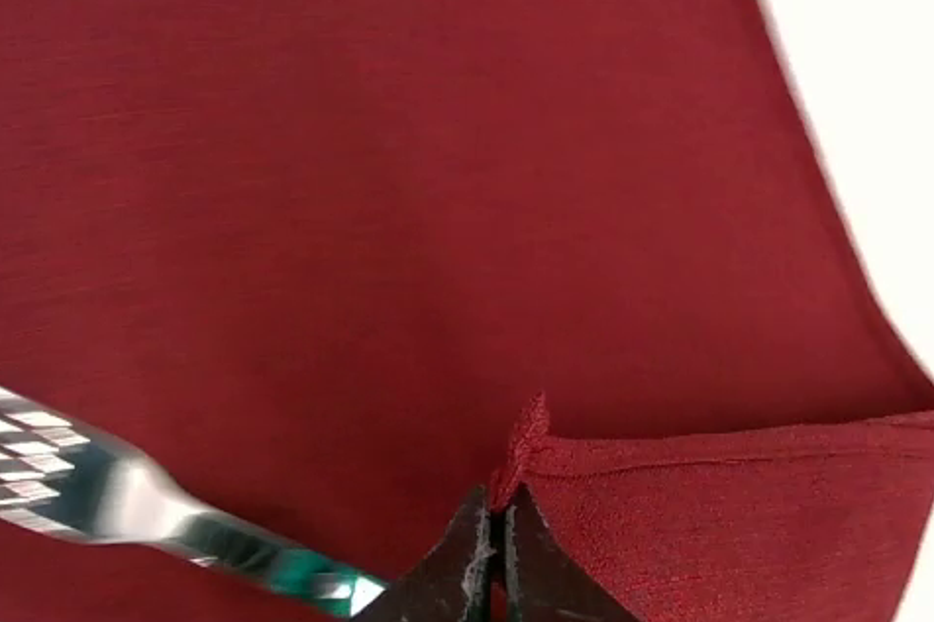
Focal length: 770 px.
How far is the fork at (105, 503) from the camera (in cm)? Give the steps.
Actual size ≈ 2.5 cm
Edge pixels: (88, 542), (131, 446)
Apparent size = √((131 − 88)² + (542 − 446)²) = 105 px
Distance = focal length × actual size / apparent size = 770 × 2.5 / 105 = 18.3 cm
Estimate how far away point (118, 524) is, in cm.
18.5
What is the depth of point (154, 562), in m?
0.186
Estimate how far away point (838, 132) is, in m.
0.327
